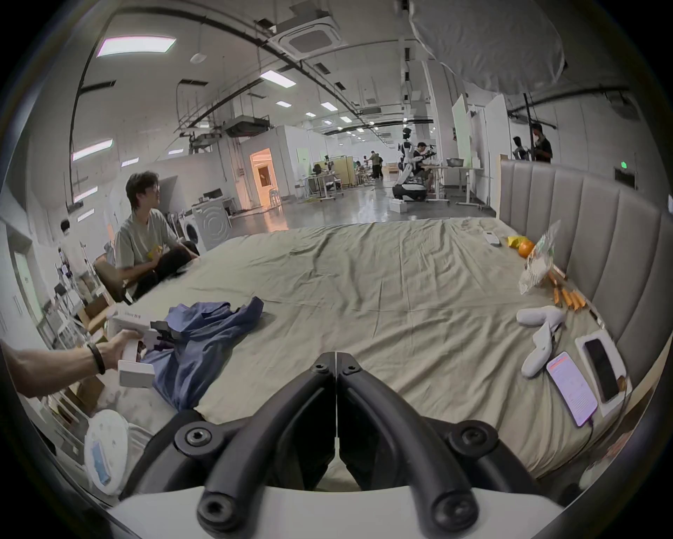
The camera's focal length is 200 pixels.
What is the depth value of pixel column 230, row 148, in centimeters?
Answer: 626.1 cm
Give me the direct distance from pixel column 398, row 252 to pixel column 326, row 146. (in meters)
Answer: 7.361 m
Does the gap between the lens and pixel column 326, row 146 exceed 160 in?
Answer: yes
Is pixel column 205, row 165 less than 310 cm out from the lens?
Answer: no
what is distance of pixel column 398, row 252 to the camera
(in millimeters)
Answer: 742 mm
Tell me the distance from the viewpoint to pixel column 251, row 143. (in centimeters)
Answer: 644.8 cm
